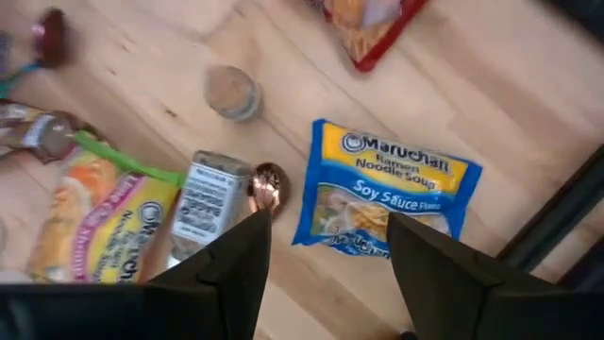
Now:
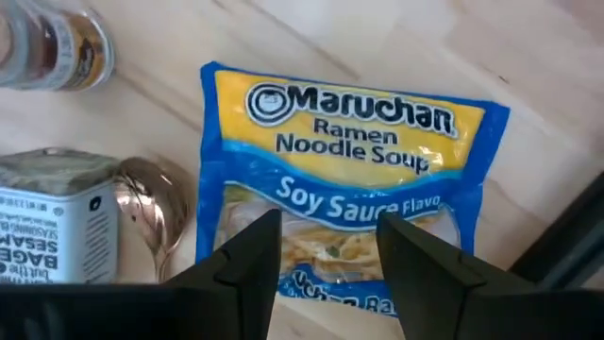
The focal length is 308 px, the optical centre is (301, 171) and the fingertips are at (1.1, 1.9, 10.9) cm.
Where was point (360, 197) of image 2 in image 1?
[399, 195]
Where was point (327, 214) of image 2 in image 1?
[381, 200]
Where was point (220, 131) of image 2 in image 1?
[321, 154]
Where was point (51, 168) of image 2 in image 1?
[225, 161]
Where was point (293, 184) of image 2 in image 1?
[363, 184]
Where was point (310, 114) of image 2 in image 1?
[374, 151]
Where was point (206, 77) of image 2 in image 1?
[316, 126]
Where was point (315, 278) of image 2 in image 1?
[369, 237]
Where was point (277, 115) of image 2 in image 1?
[357, 149]
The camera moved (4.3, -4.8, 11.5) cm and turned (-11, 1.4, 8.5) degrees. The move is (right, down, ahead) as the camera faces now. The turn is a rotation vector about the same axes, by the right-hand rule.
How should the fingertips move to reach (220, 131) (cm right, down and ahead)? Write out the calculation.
Same point in image 1: (321, 154)
Lens distortion: small
Without the rotation = (321, 154) rotated by (11, -1.4, -8.5) degrees = (307, 91)
Disparity in x = 307 - 220 = 87 px
Pixels from centre = 307 - 301 = 6 px
Depth = (focal length * move right - pixels from centre * move ahead) / disparity = (308 * 4.3 - 6 * 11.5) / 87 = (1324.4 - 69) / 87 = 1255.4 / 87 = 14.4 cm
Right of the camera = (x - centre x) * depth / focal length = (220 - 301) * 14.4 / 308 = -3.8 cm
Down from the camera = (y - centre y) * depth / focal length = (131 - 171) * 14.4 / 308 = -1.9 cm
From the fingertips = (right, down, depth) - fingertips = (-3.8, -1.9, 14.4) - (1.1, 1.9, 10.9) = (-4.9, -3.8, 3.5) cm
Would the fingertips close on that exact spot? no
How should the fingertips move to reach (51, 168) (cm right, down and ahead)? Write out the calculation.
Same point in image 1: (225, 161)
Lens distortion: small
Without the rotation = (225, 161) rotated by (11, -1.4, -8.5) degrees = (210, 113)
Disparity in x = 210 - 51 = 159 px
Pixels from centre = 210 - 301 = -91 px
Depth = (focal length * move right - pixels from centre * move ahead) / disparity = (308 * 4.3 - (-91) * 11.5) / 159 = (1324.4 - (-1046.5)) / 159 = 2370.9 / 159 = 14.9 cm
Right of the camera ≈ -12.3 cm
Down from the camera ≈ -0.1 cm
From the fingertips = (right, down, depth) - fingertips = (-12.3, -0.1, 14.9) - (1.1, 1.9, 10.9) = (-13.4, -2.0, 4.0) cm
Would the fingertips close on that exact spot? no
